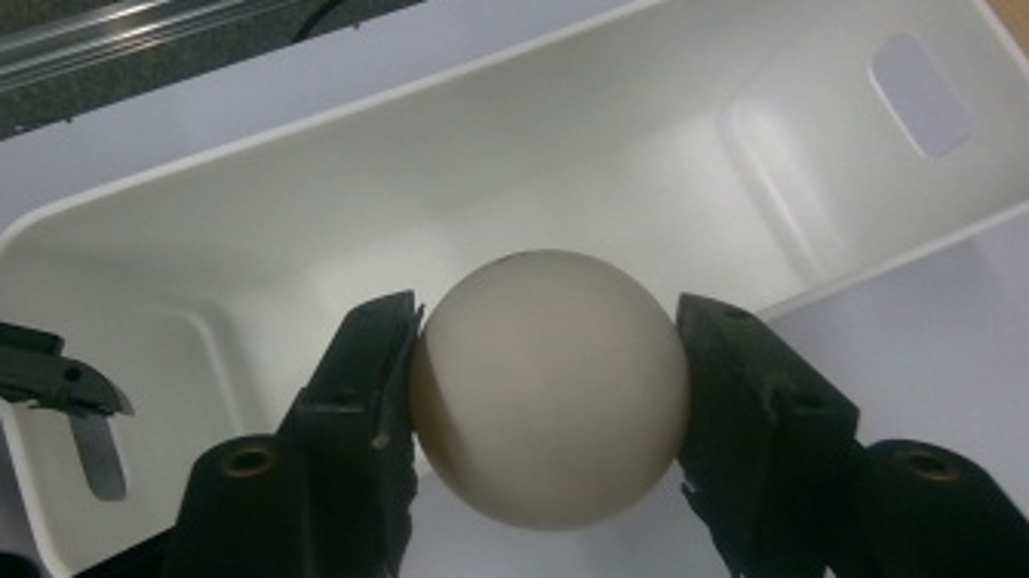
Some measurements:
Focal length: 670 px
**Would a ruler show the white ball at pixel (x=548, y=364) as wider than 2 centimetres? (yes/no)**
Yes

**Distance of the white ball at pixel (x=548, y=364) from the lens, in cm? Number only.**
8.7

